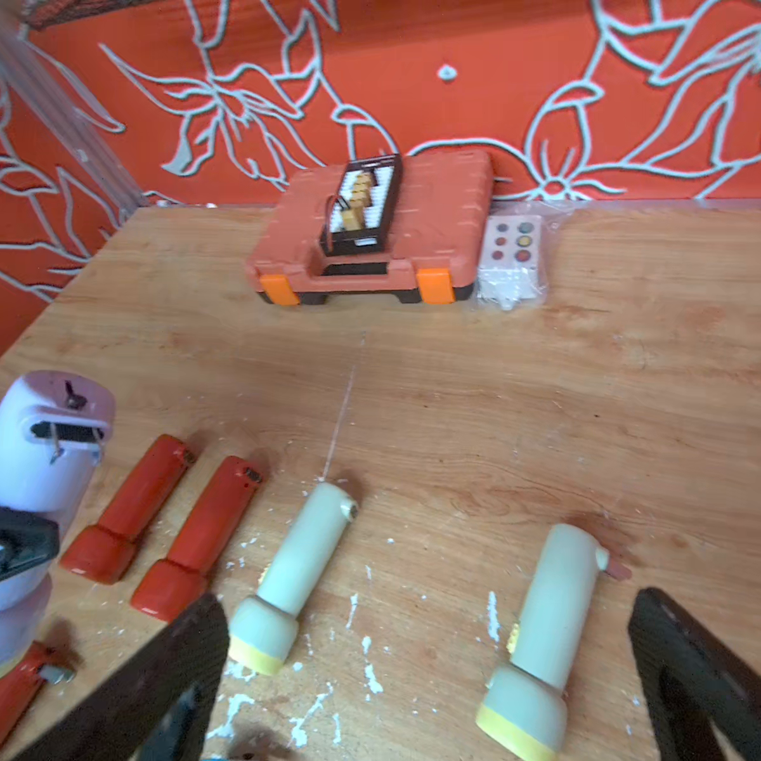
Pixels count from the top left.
Question: Work out how far left or right the plug seen at [66, 439] is from the claw. Spell it out.
Answer: Left by sixteen centimetres

Question: What distance separates the plug seen at [66, 439] from the camera? Spell it out.
Answer: Eighteen centimetres

